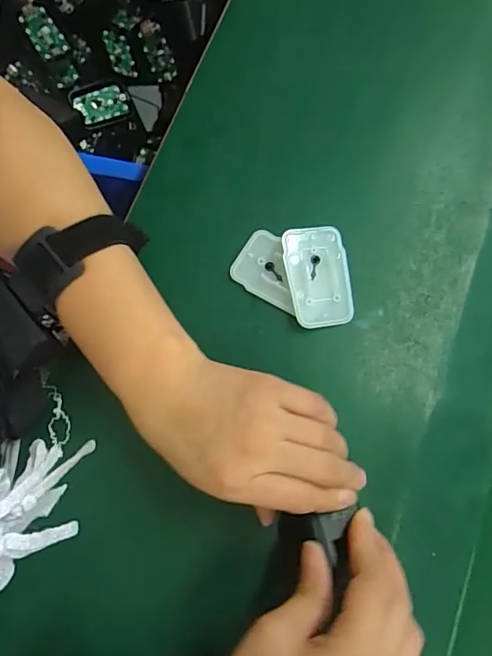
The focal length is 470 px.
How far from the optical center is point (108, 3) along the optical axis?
545 millimetres

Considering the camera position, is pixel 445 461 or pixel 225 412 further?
pixel 445 461

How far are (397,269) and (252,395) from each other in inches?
6.12

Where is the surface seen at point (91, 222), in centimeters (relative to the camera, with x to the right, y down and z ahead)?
(-9.1, -6.2, 27.6)

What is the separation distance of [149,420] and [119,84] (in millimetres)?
434

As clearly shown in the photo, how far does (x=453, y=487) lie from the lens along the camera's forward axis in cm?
30.2

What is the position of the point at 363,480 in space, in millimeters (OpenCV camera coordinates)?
(72, 94, 289)

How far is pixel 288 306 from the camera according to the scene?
12.89 inches

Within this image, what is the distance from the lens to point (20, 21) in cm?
49.8

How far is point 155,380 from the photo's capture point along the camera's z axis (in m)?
0.263

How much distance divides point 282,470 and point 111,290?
140 millimetres

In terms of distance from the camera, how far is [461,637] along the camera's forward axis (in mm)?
290

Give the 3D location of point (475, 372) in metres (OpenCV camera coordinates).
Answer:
(0.155, 0.030, 0.318)

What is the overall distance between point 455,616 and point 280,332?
20.7 centimetres

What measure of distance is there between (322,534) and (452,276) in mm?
197

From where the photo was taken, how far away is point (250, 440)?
24.3cm

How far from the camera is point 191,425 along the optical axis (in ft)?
0.831

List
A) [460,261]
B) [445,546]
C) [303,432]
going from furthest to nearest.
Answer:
[460,261] > [445,546] > [303,432]

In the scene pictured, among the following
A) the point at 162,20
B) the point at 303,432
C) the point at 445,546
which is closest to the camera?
the point at 303,432

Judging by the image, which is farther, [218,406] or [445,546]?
[445,546]

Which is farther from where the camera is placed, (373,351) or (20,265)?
(373,351)

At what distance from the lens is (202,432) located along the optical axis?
0.251 metres

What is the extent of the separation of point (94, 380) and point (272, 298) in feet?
0.429
